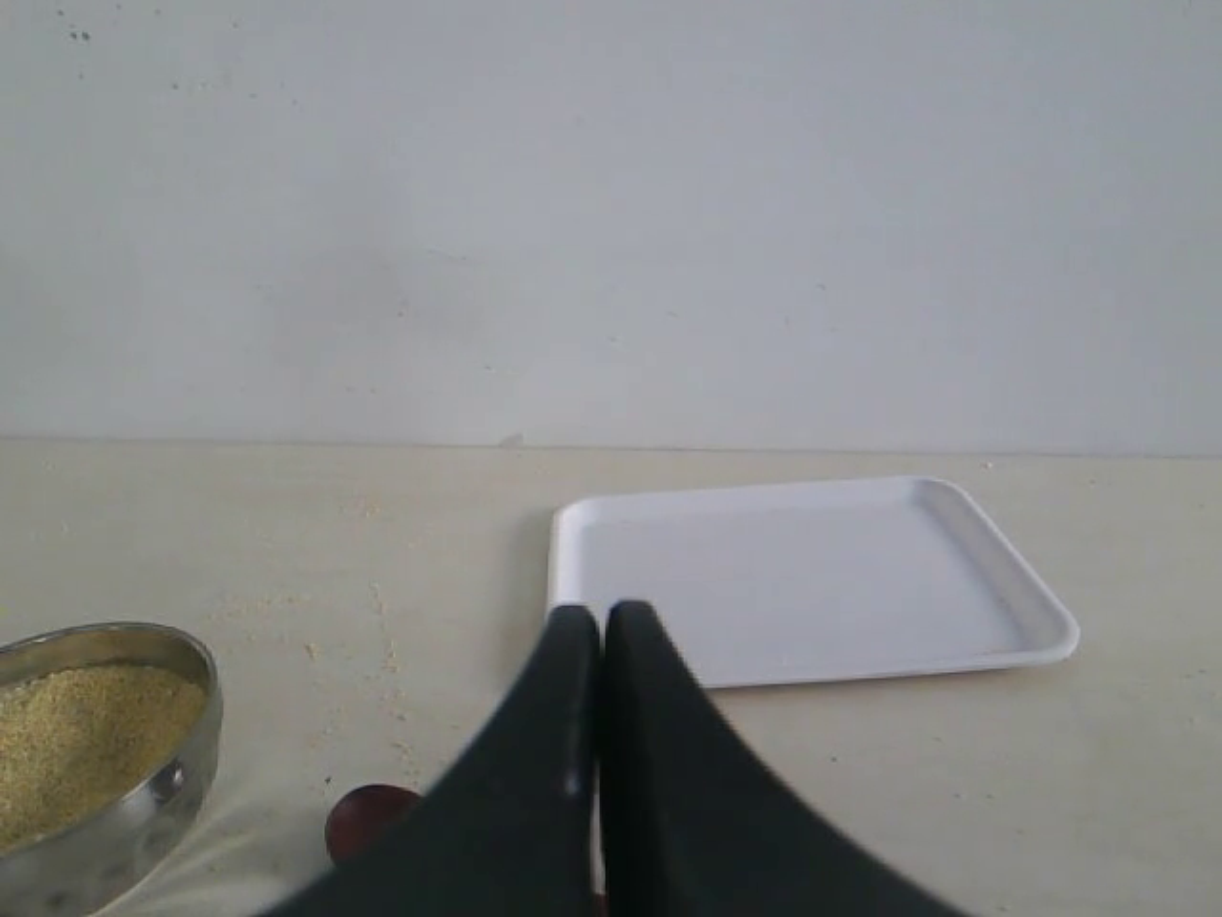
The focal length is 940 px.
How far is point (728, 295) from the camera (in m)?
0.656
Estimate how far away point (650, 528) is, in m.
0.599
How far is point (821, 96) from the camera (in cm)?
59.0
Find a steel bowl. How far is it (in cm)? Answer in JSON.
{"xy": [73, 870], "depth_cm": 31.9}
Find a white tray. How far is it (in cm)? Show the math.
Pixel: (825, 581)
Opposite edges: (550, 599), (1030, 568)
Size in pixels = sqrt((1030 - 550)^2 + (599 - 568)^2) = 481 px
Real size ≈ 26.2 cm
Distance from the camera = focal length * real size / size in pixels = 940 * 26.2 / 481 = 51.2 cm
